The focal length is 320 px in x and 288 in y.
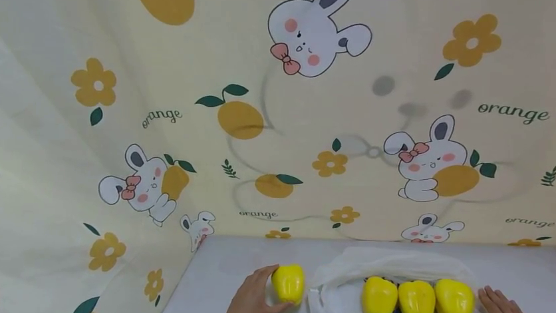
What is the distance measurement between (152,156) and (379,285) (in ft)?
1.769

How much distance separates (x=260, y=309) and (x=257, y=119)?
392 mm

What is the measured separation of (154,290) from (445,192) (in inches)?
25.70

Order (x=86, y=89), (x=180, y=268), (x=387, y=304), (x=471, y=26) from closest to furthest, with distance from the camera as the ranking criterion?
(x=471, y=26)
(x=86, y=89)
(x=387, y=304)
(x=180, y=268)

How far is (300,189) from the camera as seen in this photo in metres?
0.700

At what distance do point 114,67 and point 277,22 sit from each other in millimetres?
265

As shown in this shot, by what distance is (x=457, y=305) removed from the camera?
55.3 cm

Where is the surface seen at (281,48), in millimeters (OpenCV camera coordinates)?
(6, -171, 480)

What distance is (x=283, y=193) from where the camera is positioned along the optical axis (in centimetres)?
72.0

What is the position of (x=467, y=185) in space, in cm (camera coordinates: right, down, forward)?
(38.4, 6.3, 61.2)

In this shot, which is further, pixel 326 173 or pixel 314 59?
pixel 326 173

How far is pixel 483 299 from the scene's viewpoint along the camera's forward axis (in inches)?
22.57

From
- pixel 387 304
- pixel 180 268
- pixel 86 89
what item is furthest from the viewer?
pixel 180 268

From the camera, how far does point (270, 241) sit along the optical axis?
0.881 metres

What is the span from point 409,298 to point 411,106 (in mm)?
407

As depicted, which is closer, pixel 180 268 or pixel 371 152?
pixel 371 152

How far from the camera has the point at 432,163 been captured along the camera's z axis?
58.9cm

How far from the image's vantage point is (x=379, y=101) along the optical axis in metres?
0.531

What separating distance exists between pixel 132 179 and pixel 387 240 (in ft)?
2.041

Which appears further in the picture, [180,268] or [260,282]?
[180,268]

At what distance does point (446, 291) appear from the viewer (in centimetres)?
57.9

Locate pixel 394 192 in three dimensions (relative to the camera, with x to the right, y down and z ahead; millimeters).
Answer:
(250, 85, 658)

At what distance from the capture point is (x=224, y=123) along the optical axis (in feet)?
2.000
